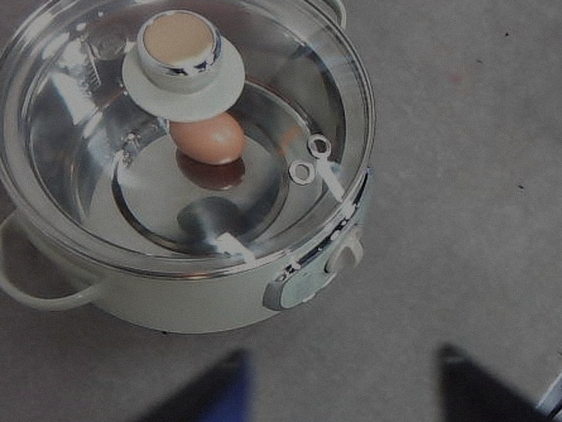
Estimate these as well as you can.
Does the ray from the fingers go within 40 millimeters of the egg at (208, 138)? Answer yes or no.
no
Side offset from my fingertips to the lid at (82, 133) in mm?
189 millimeters left
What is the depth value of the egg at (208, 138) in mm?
roughly 392 millimeters
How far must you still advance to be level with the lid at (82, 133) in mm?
roughly 308 millimeters
